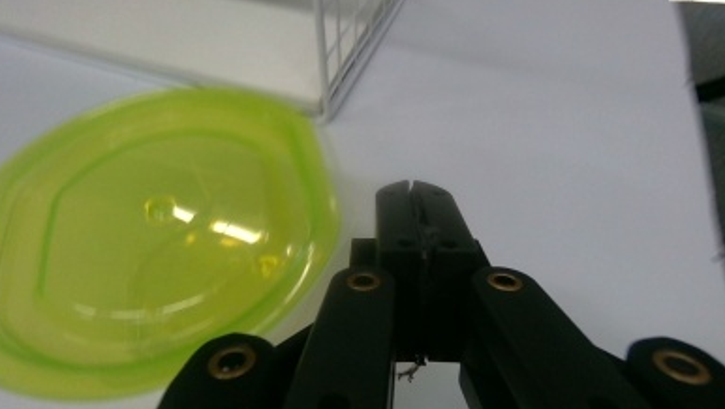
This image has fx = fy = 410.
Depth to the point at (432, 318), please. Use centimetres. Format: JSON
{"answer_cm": 7.8}
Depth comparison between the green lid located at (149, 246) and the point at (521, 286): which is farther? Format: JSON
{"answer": "green lid located at (149, 246)"}
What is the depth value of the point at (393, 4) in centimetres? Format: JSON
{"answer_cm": 28.7}
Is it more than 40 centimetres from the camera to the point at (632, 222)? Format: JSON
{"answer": false}
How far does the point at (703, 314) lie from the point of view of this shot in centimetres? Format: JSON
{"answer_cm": 16.6}
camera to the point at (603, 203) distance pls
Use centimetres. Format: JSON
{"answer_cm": 19.7}
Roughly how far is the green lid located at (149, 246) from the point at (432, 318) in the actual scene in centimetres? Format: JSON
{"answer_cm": 14.4}
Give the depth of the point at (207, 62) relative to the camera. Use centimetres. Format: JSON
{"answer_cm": 23.6}
